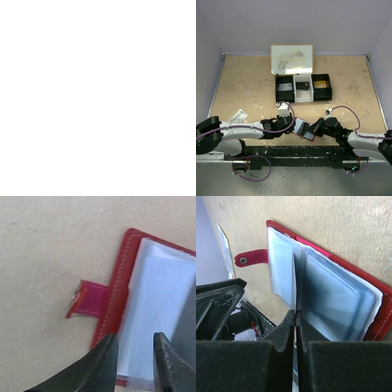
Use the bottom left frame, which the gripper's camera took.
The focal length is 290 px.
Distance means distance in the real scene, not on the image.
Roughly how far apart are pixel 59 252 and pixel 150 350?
0.09 metres

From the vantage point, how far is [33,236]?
0.18 meters

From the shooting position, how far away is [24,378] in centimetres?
18.7

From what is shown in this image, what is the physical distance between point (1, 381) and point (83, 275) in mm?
80

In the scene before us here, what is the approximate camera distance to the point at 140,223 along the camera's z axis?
0.20 meters

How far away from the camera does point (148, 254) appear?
19.0cm

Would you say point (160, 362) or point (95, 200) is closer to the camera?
point (160, 362)

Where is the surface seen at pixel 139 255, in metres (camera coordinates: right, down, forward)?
(0.028, -0.026, 0.190)

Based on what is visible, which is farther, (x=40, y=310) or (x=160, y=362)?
(x=40, y=310)

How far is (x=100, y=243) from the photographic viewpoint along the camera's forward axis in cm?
19.1

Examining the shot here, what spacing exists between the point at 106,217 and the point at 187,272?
0.219ft

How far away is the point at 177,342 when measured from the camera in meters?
0.20

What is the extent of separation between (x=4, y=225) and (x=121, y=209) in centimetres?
7.3

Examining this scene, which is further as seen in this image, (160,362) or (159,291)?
(159,291)

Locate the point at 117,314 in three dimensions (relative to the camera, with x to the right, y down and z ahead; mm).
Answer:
(13, 13, 191)

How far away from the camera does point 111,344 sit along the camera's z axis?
12.6 centimetres

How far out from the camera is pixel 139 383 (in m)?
0.20

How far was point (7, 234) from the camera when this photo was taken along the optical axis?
18.0 centimetres

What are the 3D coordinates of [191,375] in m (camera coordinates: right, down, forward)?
(0.029, 0.025, 0.086)

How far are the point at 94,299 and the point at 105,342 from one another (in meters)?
0.06

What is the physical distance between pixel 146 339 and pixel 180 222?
8.7cm
